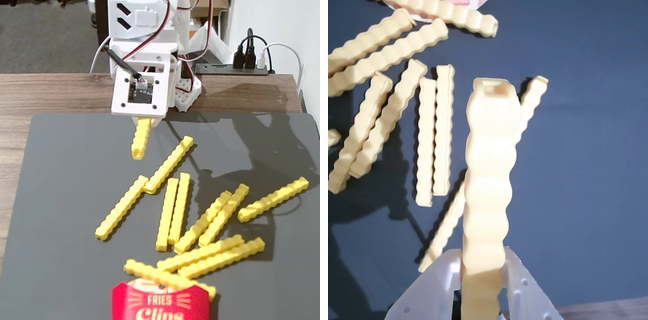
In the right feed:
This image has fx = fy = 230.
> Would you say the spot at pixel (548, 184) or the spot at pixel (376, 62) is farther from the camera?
That's the spot at pixel (548, 184).
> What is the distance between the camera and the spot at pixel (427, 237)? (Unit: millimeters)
It's roughly 198 mm from the lens.
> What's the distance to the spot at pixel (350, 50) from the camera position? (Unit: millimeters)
About 156 mm.
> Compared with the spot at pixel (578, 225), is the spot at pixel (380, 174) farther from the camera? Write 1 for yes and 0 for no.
0
